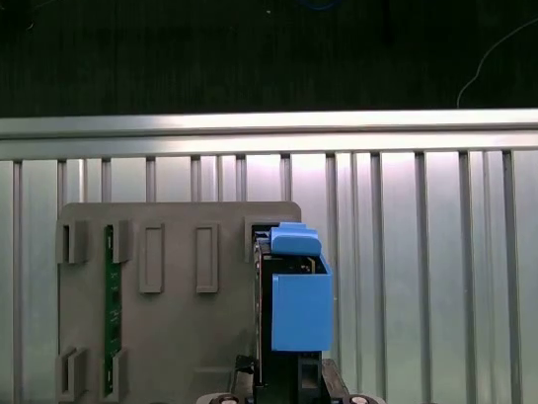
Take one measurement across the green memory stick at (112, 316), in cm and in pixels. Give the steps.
Physical size ≈ 13.3 cm
Opposite edges: (112, 226), (112, 391)
Apparent size = 391 - 226 = 165 px
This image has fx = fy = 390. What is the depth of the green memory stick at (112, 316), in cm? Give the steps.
Distance = focal length × physical size / apparent size = 390 × 13.3 / 165 = 31.4 cm
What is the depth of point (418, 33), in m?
1.188
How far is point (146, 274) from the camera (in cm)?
32.5
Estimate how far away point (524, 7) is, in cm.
120.0
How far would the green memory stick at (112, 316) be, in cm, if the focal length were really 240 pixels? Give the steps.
Distance = focal length × physical size / apparent size = 240 × 13.3 / 165 = 19.3 cm
